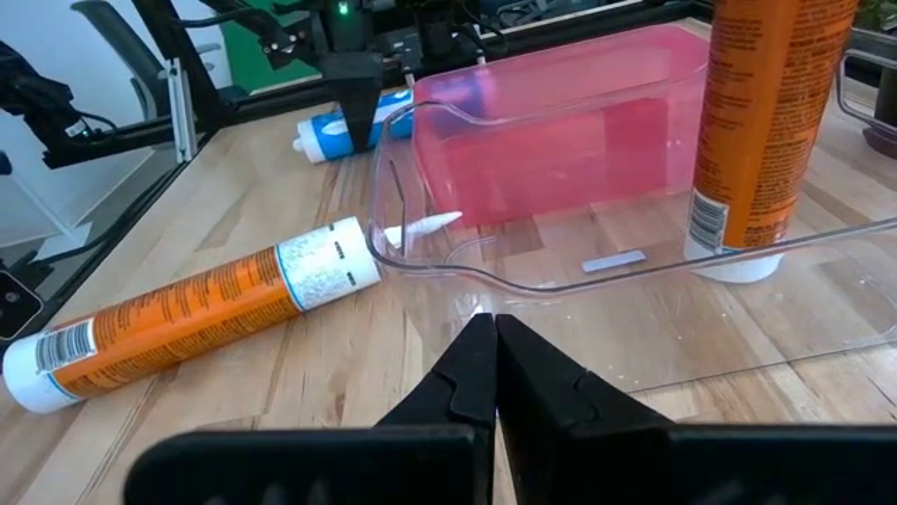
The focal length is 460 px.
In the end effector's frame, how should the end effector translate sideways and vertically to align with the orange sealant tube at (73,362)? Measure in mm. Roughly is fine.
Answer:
left: 227 millimetres, down: 91 millimetres
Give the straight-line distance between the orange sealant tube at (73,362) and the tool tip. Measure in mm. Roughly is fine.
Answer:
273 millimetres
